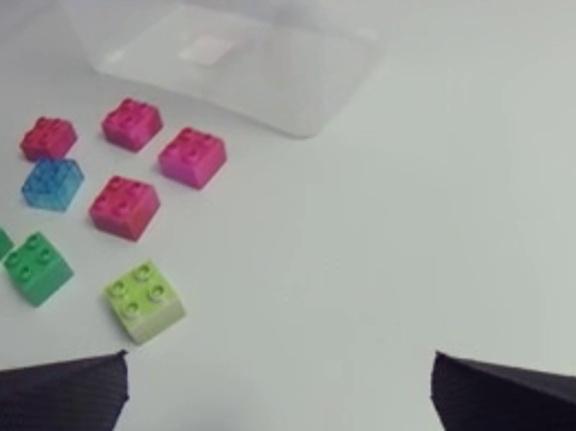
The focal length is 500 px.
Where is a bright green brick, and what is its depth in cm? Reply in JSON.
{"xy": [146, 306], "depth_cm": 24.6}
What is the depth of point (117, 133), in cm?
33.6
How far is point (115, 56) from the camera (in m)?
0.385
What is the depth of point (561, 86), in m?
0.369
